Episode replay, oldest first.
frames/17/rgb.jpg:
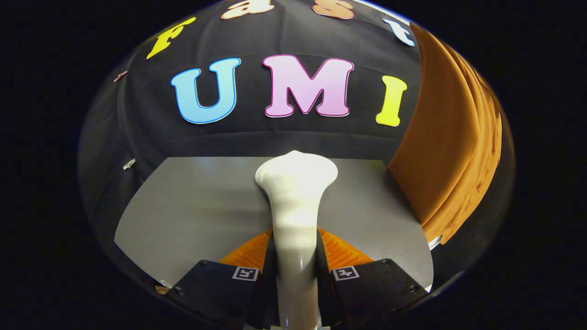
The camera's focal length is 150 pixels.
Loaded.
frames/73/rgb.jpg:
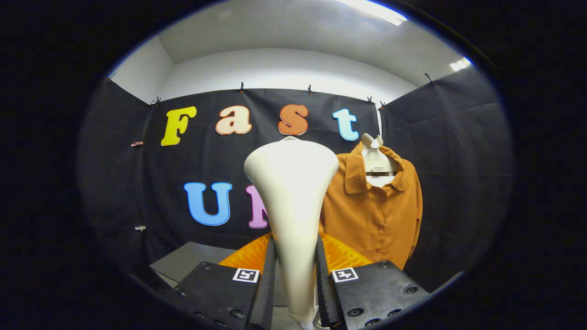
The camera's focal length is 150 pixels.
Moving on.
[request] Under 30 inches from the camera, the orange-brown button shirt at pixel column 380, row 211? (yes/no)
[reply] Yes.
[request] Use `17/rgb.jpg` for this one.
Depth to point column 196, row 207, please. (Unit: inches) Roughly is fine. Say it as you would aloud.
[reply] Seven inches.
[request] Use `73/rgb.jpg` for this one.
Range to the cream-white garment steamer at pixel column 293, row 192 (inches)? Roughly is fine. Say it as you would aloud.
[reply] Five inches.
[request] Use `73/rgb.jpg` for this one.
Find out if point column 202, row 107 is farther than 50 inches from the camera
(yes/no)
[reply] No.
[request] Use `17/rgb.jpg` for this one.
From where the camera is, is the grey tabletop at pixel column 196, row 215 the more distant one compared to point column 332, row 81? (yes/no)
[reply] No.
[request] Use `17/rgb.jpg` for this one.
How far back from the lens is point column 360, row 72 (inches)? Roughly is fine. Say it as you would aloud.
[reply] Eighteen inches.
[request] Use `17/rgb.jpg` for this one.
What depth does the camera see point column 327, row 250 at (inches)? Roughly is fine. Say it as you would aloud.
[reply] Four inches.
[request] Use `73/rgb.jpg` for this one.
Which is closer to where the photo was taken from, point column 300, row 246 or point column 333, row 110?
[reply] Point column 300, row 246.
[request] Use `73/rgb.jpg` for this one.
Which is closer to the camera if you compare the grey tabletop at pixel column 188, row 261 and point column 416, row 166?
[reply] The grey tabletop at pixel column 188, row 261.
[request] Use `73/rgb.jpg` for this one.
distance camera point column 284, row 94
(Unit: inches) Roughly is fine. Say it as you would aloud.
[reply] Thirty-eight inches.
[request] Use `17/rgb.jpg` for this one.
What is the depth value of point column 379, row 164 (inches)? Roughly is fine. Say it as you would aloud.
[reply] Eleven inches.
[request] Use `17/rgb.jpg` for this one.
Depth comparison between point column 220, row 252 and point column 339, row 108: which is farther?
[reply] Point column 339, row 108.
